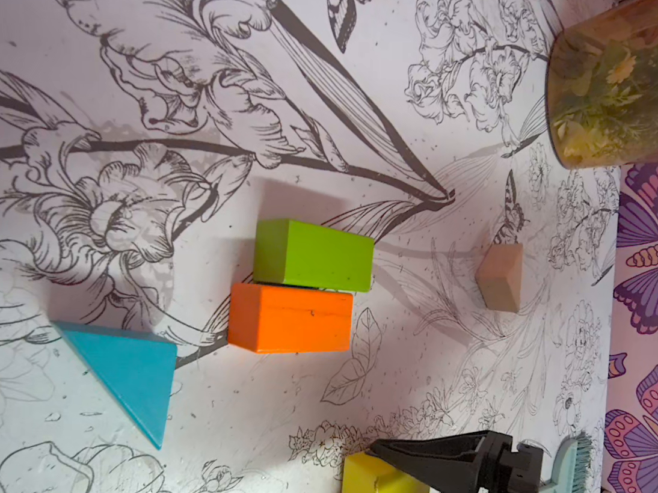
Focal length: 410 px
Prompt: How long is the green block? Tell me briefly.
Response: About 6.6 cm.

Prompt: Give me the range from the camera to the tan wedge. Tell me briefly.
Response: It's 34.9 cm away.

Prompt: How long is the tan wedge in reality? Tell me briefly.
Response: Best guess, 5.7 cm.

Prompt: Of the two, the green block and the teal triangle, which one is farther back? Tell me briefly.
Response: That's the green block.

